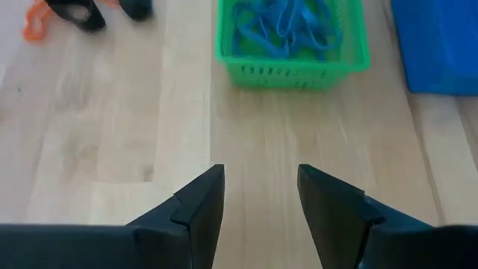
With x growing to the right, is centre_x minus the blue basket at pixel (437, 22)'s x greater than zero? no
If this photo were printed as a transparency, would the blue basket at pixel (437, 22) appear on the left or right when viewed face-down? left
